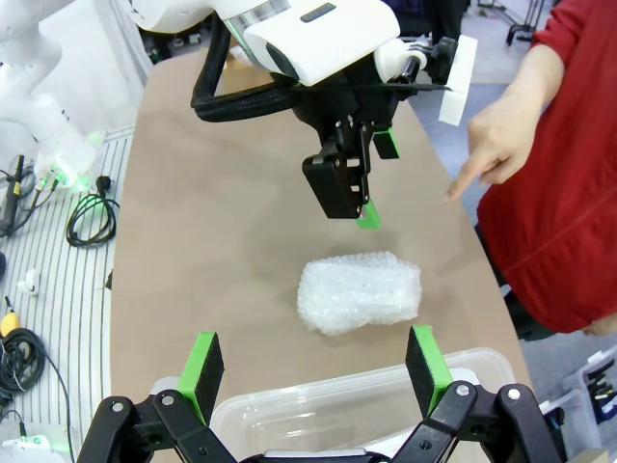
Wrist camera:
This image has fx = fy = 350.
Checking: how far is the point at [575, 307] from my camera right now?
In this image, the depth of the point at [575, 307] is roughly 0.48 metres.
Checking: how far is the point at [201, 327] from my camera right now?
In this image, the depth of the point at [201, 327] is roughly 0.47 metres.
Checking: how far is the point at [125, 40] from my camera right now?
In this image, the depth of the point at [125, 40] is roughly 1.65 metres.
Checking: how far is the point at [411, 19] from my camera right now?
In this image, the depth of the point at [411, 19] is roughly 1.88 metres.
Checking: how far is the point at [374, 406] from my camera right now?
In this image, the depth of the point at [374, 406] is roughly 0.41 metres.
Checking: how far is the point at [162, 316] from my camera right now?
In this image, the depth of the point at [162, 316] is roughly 0.48 metres.
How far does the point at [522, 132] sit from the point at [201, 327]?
Straight-line distance, the point at [201, 327] to the point at [522, 132]: 0.48 metres.
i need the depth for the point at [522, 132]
The depth at the point at [522, 132] is 0.34 metres.
